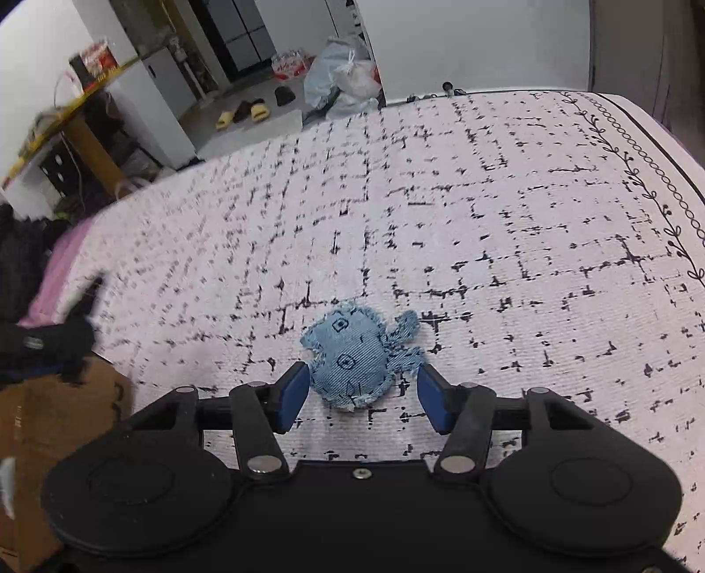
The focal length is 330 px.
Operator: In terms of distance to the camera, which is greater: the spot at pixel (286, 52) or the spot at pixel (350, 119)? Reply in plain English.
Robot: In terms of distance to the camera, between the spot at pixel (286, 52) and the spot at pixel (350, 119) the larger belongs to the spot at pixel (286, 52).
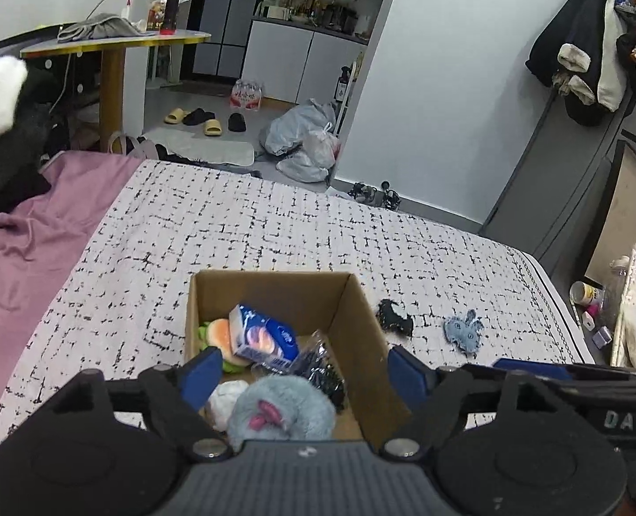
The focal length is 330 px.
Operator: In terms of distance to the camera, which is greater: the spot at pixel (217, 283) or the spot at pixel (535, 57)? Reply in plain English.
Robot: In terms of distance to the camera, between the spot at pixel (217, 283) and the spot at pixel (535, 57) the larger belongs to the spot at pixel (535, 57).
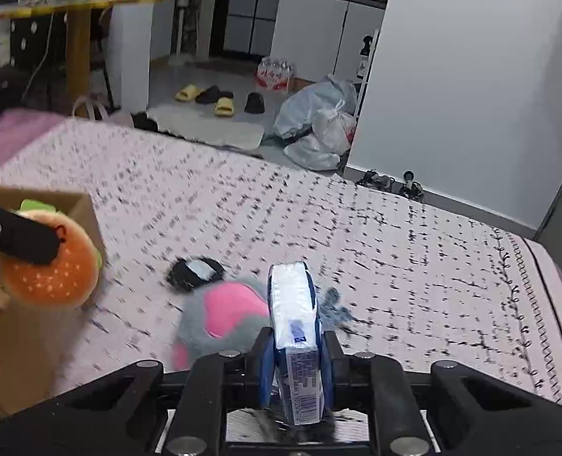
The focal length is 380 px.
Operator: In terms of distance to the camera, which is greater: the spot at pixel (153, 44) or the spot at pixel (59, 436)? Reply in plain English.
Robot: In terms of distance to the camera, between the spot at pixel (153, 44) and the spot at pixel (59, 436) the larger belongs to the spot at pixel (153, 44).
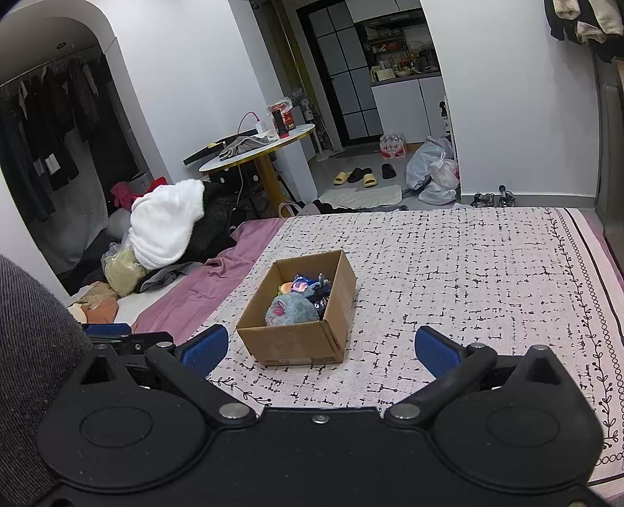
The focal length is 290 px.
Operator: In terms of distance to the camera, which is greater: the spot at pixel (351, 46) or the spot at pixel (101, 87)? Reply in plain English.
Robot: In terms of distance to the camera, between the spot at pixel (351, 46) and the spot at pixel (101, 87) the larger belongs to the spot at pixel (351, 46).
